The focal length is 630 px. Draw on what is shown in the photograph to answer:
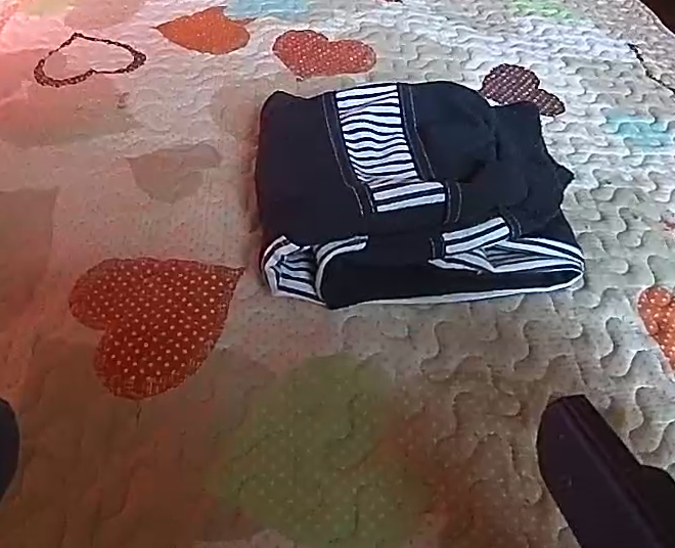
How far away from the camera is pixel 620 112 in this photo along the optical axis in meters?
0.481

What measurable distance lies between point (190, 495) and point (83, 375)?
0.265 feet

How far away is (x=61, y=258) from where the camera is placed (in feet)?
1.092

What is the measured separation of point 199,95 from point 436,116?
0.686 feet

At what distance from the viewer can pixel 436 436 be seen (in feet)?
0.880

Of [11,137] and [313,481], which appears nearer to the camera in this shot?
[313,481]

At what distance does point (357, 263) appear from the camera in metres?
0.297

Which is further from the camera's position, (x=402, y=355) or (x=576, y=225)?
(x=576, y=225)

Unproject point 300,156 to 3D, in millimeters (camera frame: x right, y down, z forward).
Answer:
(-20, -62, 329)

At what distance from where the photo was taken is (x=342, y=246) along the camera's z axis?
294 mm

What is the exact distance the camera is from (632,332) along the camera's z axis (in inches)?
12.34

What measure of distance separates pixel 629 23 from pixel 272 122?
20.47 inches

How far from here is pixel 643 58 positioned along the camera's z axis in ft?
1.819

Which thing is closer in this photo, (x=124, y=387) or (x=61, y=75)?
(x=124, y=387)

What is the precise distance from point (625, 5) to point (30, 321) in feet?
2.469

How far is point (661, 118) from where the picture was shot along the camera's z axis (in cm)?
47.3

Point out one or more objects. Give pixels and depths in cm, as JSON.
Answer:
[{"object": "heart-patterned quilt", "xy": [335, 448], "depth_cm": 26.4}, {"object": "pants", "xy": [412, 187], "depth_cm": 29.4}]

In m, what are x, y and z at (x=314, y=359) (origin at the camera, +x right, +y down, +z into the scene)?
(-0.011, 0.040, 0.295)
